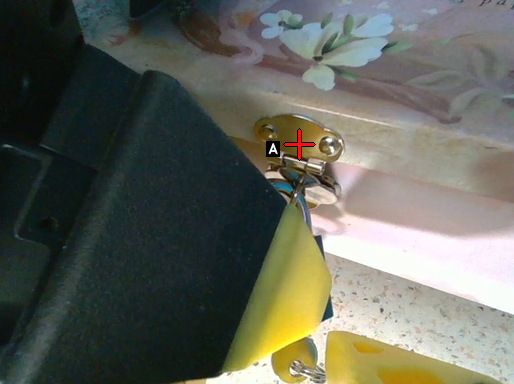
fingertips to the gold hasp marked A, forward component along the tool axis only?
19 millimeters.
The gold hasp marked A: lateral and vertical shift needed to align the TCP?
Right by 8 millimeters; up by 50 millimeters.
